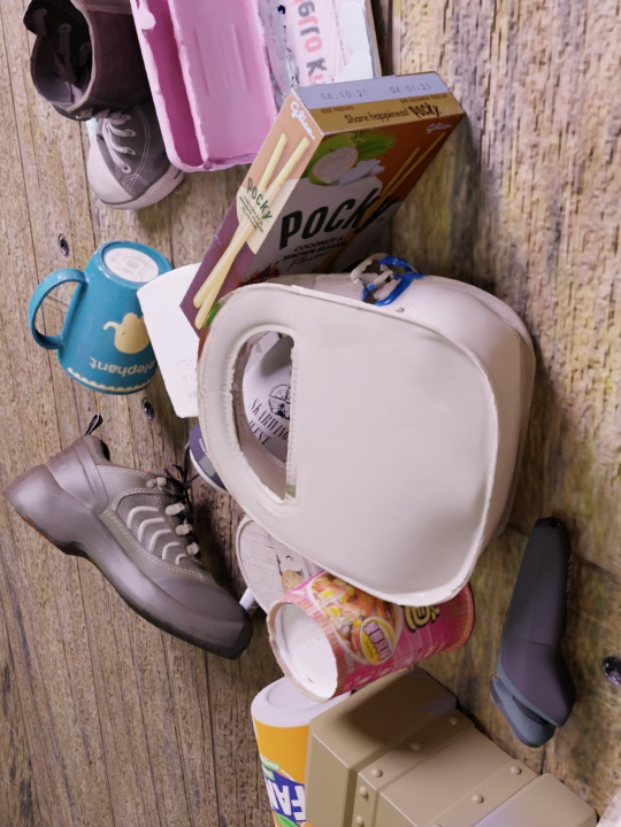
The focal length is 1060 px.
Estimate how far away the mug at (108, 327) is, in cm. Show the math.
Edges: (112, 240), (112, 394)
Actual span ≈ 12.3 cm
Span in pixels = 394 - 240 = 154 px
Distance = focal length * actual span / span in pixels = 1060 * 12.3 / 154 = 84.7 cm
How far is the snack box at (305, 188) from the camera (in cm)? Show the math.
Edges: (381, 77), (197, 335)
Actual span ≈ 18.5 cm
Span in pixels = sqrt((381 - 197)^2 + (335 - 77)^2) = 317 px
Distance = focal length * actual span / span in pixels = 1060 * 18.5 / 317 = 61.9 cm
